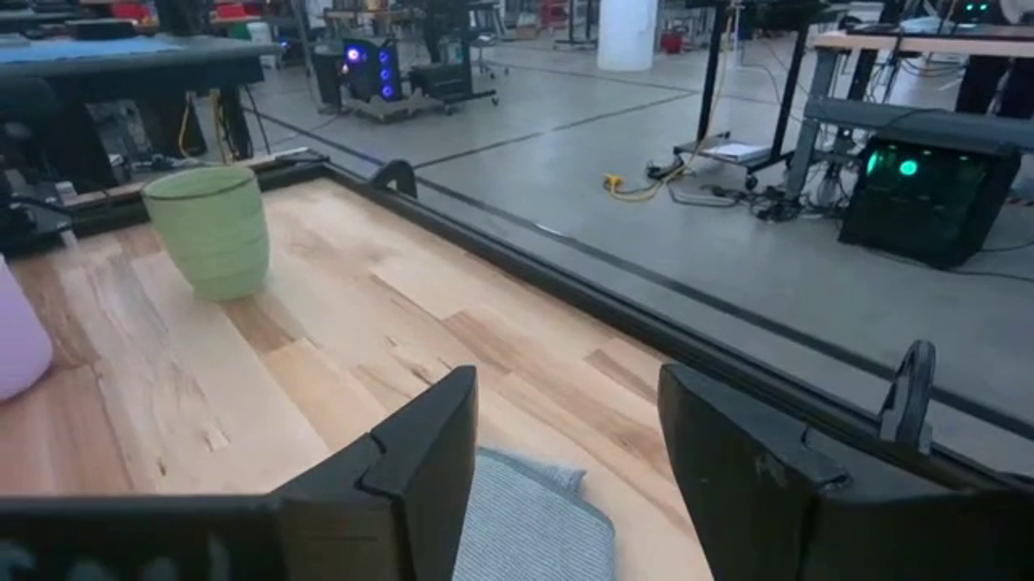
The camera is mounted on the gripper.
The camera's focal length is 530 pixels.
**What distance is the green mug seen at <202, 202> from the camera at?
[1] 41.9 cm
[2] 21.2 cm**
1

**Using depth, how far is the light purple mug seen at <26, 347> from the grey cloth seen at <537, 531>?
[1] 38.0 cm
[2] 77.1 cm
[3] 18.7 cm
[4] 9.2 cm**
1

**Is the light purple mug seen at <26, 347> farther from the camera than the grey cloth seen at <537, 531>, or is it the other way around?
[1] the grey cloth
[2] the light purple mug**
2

**What's the physical length of the green mug seen at <202, 202>?
[1] 12.1 cm
[2] 6.4 cm
[3] 3.4 cm
[4] 1.8 cm**
1

